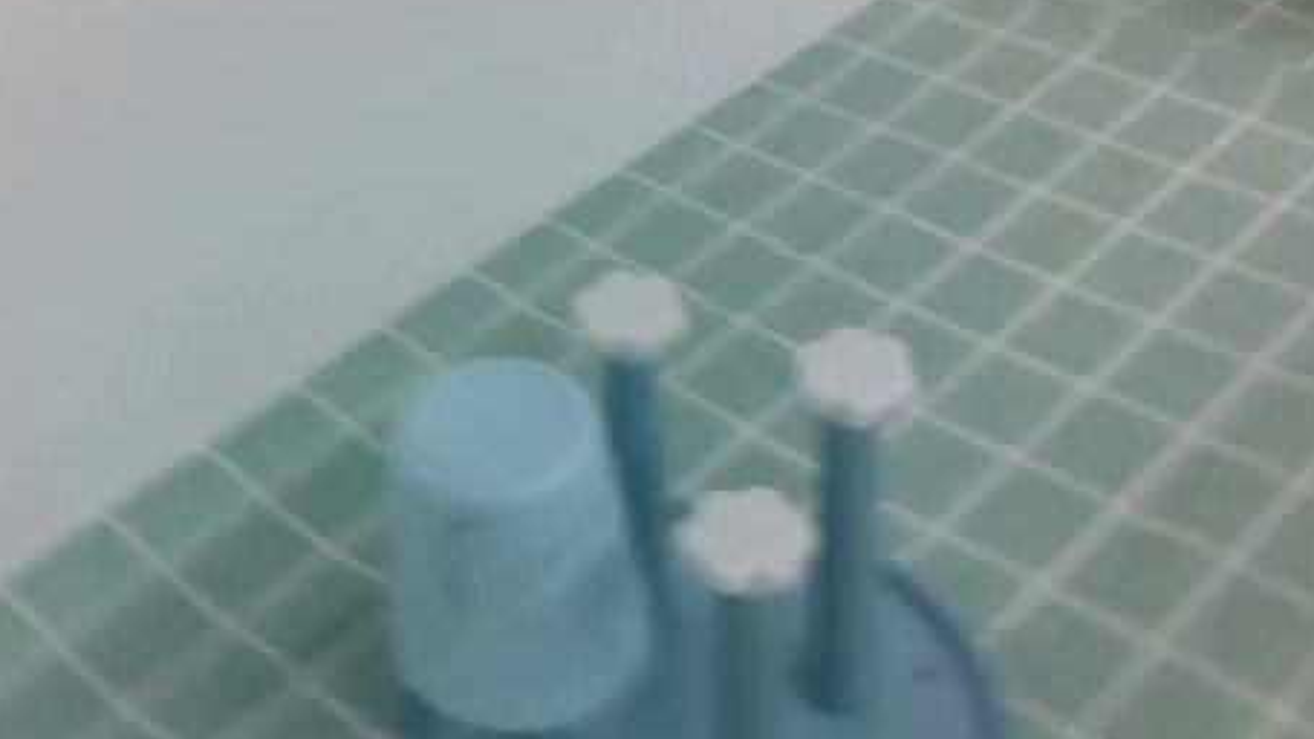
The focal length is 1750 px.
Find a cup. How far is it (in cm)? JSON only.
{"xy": [506, 552], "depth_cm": 45.7}
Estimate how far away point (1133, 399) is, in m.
0.637
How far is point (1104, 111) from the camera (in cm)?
76.8
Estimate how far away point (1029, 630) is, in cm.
56.5
